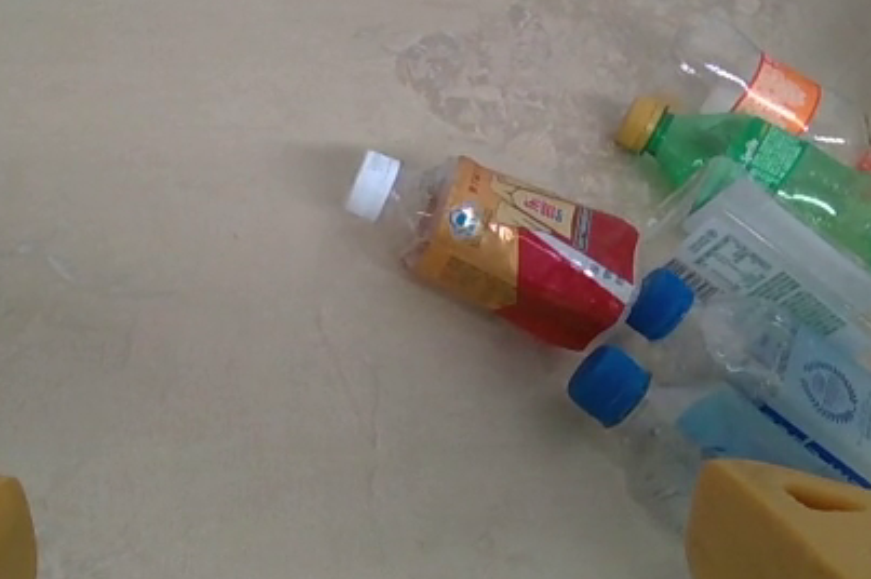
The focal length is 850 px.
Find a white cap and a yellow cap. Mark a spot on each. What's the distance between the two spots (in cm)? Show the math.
White cap: pixel (370, 189), depth: about 37.2 cm
Yellow cap: pixel (640, 124), depth: about 47.6 cm
Offset in the image plane: about 16.0 cm
Depth offset = 47.6 - 37.2 = 10.4 cm
Straight-line distance = sqrt(offset in the image plane^2 + depth offset^2) = sqrt(16.0^2 + 10.4^2) = 19.1 cm
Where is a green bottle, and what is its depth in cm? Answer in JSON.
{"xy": [837, 199], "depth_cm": 44.2}
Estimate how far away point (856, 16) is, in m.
0.682
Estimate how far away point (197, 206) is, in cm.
38.6
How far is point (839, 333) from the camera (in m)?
0.396
